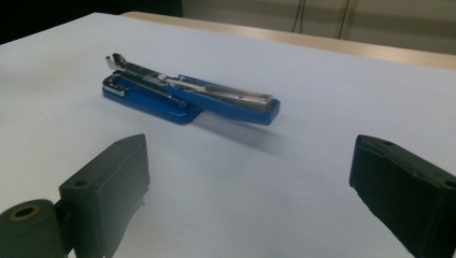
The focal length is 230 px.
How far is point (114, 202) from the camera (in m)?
0.069
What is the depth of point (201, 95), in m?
0.213
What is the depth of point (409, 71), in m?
0.280
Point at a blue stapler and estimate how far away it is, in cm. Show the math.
Position in the image: (173, 98)
Edge pixels: (181, 124), (194, 78)
Span in pixels = sqrt((194 - 181)^2 + (124 - 78)^2) = 48 px
Actual span: about 4.7 cm
Depth = focal length * actual span / span in pixels = 230 * 4.7 / 48 = 22.5 cm
